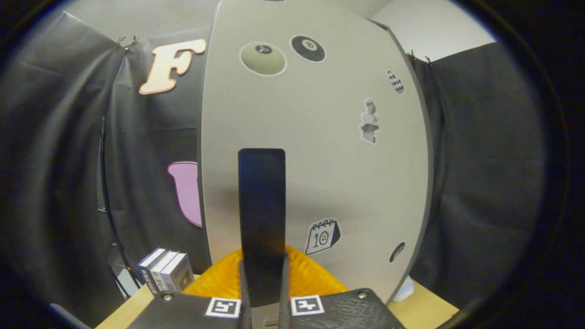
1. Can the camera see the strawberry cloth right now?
Nope
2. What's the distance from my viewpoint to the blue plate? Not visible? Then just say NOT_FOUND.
NOT_FOUND
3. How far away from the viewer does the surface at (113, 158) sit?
44.9 centimetres
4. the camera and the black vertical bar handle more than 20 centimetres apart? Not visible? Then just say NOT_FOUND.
Nope
